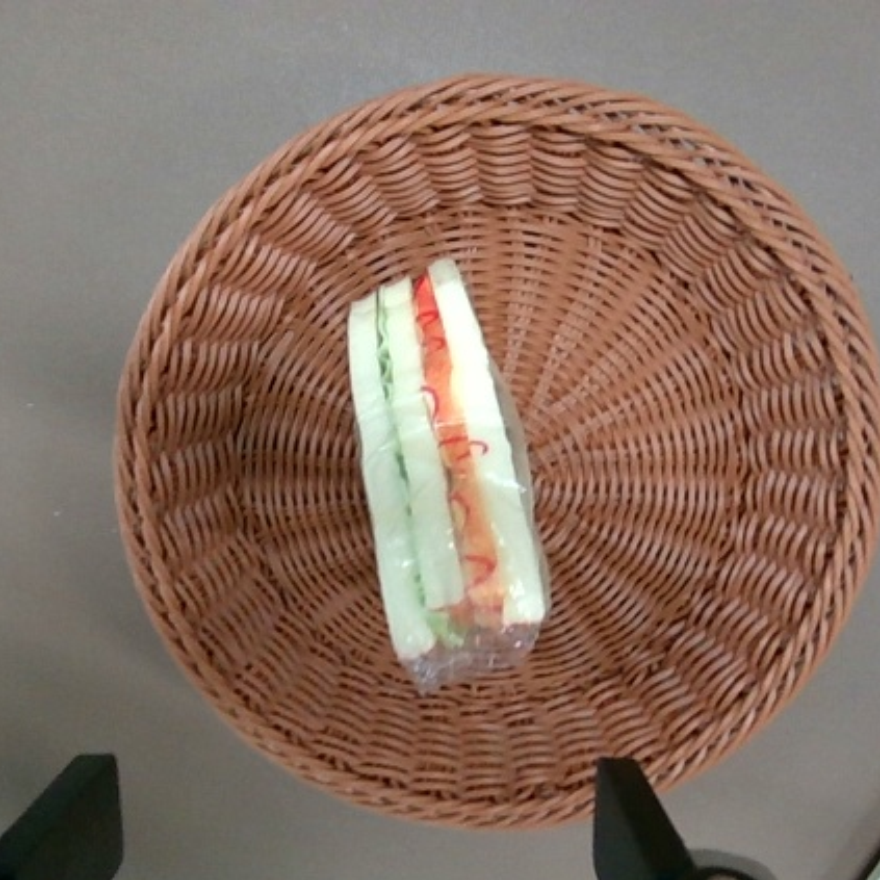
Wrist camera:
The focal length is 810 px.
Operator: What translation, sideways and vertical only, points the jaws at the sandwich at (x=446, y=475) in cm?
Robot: 2.0 right, then 4.7 up
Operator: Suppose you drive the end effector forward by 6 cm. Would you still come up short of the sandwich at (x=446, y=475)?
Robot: Yep
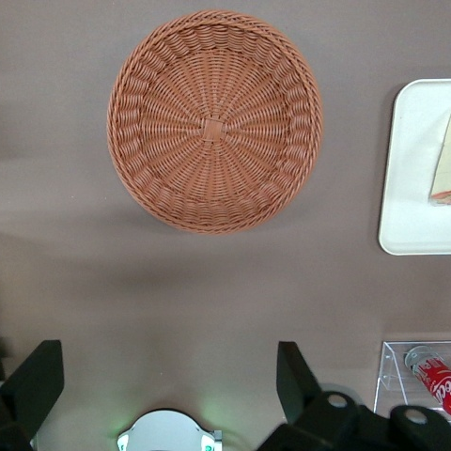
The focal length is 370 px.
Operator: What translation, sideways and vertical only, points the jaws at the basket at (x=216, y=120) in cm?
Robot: 3.9 right, then 14.8 up
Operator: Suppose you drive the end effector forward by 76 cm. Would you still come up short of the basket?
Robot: Nope
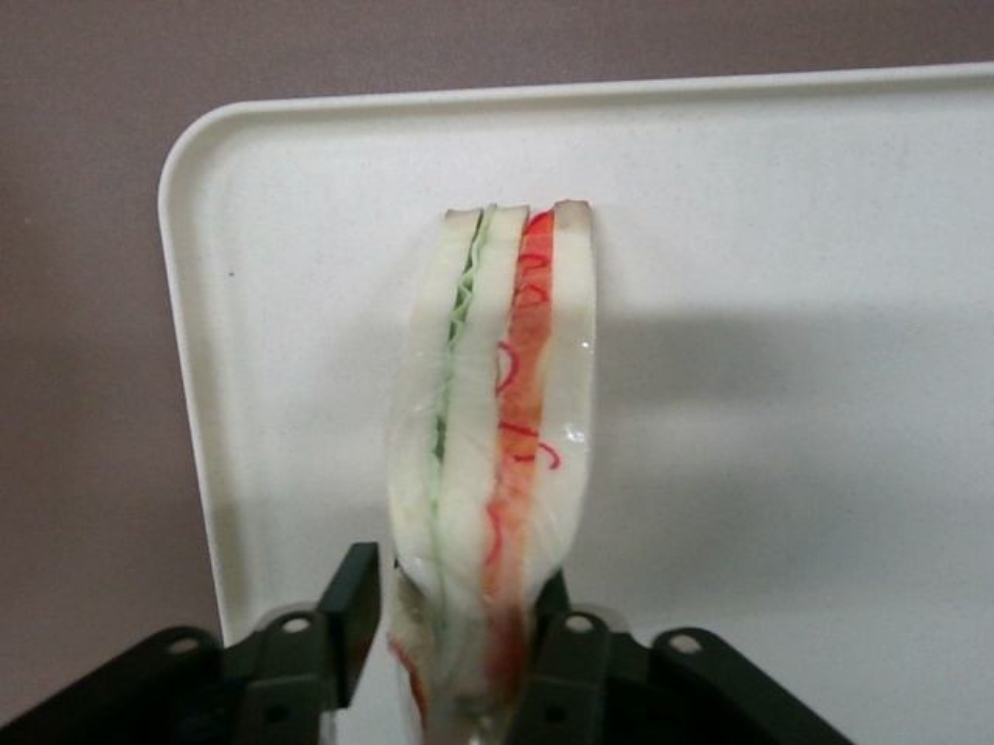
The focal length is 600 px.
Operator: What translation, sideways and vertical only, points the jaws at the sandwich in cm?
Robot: 1.1 right, then 3.9 up
